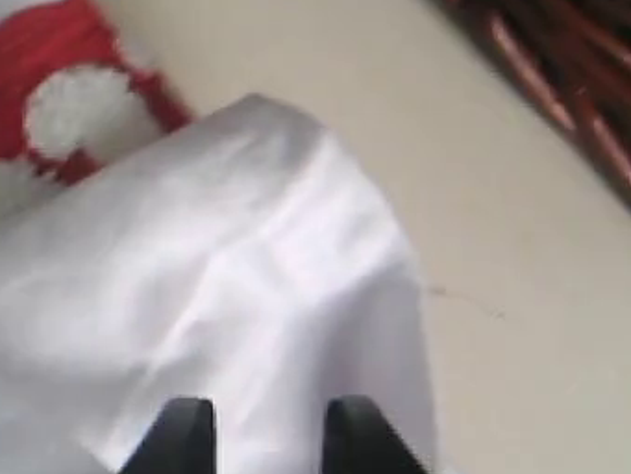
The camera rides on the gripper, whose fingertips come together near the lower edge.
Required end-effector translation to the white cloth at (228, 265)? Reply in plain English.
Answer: 0.008 m to the left, 0.008 m up and 0.047 m forward in the hand's frame.
